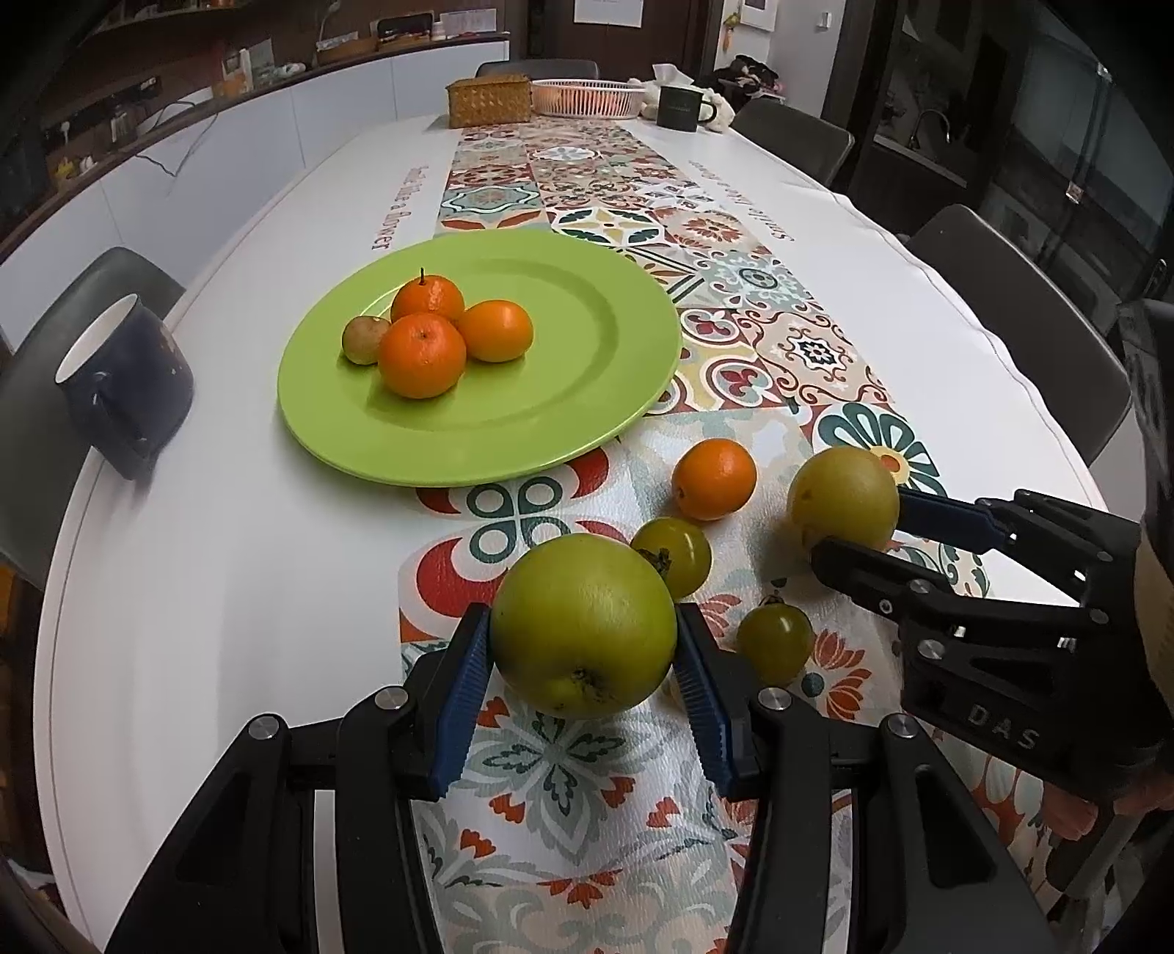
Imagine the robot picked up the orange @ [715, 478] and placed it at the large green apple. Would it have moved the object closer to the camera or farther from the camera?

closer

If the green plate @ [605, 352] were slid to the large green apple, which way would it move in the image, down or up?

down

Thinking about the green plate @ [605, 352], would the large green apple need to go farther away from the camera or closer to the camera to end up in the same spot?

farther

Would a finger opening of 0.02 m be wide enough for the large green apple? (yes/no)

no

